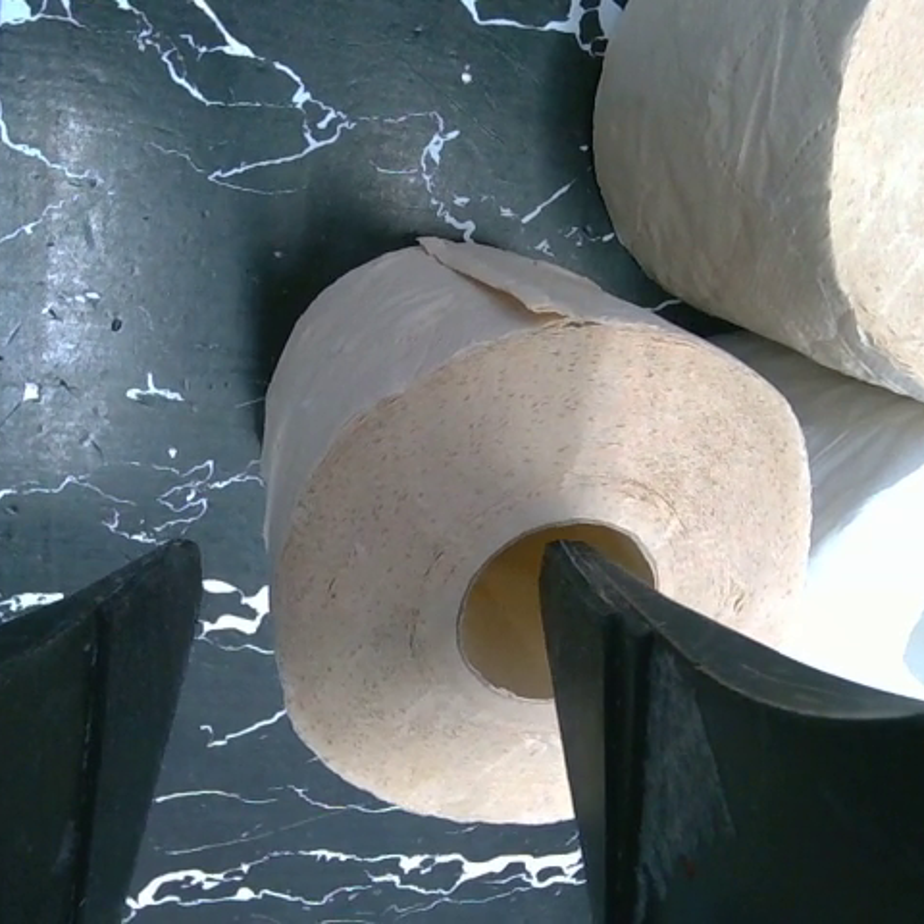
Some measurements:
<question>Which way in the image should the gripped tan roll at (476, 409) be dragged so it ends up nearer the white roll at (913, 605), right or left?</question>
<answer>right</answer>
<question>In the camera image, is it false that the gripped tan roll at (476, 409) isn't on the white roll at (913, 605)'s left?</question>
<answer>yes</answer>
